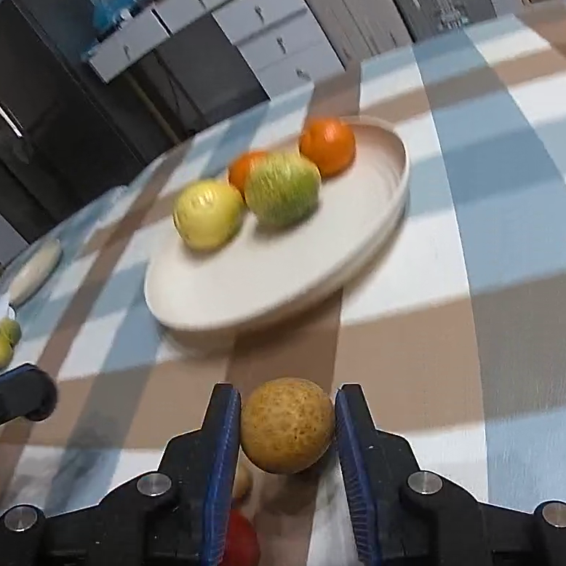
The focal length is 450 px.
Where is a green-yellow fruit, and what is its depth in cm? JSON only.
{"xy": [284, 188], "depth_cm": 27.0}
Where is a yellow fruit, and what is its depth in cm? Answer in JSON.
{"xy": [207, 214], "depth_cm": 30.4}
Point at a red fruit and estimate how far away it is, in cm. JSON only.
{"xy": [238, 548], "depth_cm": 13.9}
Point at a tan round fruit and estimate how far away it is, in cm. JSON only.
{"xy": [286, 425], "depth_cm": 12.2}
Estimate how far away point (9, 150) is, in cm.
219.2
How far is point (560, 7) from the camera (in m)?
0.35
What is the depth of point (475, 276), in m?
0.19
